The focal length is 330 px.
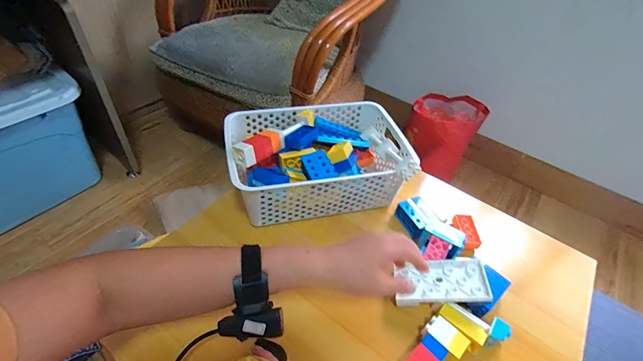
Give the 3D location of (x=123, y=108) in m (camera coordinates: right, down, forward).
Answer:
(-0.874, -0.318, 1.442)

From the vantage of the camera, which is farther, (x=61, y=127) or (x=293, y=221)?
(x=61, y=127)

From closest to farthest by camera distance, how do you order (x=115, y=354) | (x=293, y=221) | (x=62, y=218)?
(x=115, y=354) < (x=293, y=221) < (x=62, y=218)

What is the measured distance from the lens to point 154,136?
4.784ft

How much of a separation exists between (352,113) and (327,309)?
15.50 inches

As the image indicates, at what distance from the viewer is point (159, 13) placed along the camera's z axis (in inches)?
49.41

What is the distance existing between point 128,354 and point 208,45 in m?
1.060

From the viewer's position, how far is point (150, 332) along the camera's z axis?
0.440 m

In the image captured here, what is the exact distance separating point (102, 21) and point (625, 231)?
2211 millimetres

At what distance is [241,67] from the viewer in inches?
43.00

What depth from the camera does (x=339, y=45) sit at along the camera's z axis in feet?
3.747

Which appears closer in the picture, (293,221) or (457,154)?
(293,221)

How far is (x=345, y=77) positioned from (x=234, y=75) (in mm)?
452

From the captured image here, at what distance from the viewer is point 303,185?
50.5cm

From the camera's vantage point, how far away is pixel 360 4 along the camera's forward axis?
40.66 inches

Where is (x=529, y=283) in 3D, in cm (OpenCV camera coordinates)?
(35.7, 17.8, 56.1)

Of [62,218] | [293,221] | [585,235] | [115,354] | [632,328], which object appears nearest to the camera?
[115,354]

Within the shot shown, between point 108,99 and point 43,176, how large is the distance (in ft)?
1.031

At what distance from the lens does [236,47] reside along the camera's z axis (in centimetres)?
117.8

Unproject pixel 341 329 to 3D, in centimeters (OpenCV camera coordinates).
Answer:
(2.7, 20.4, 44.7)

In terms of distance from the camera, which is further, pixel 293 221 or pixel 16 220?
pixel 16 220

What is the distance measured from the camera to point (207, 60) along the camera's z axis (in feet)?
3.779

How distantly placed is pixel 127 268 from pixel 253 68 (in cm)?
91.2
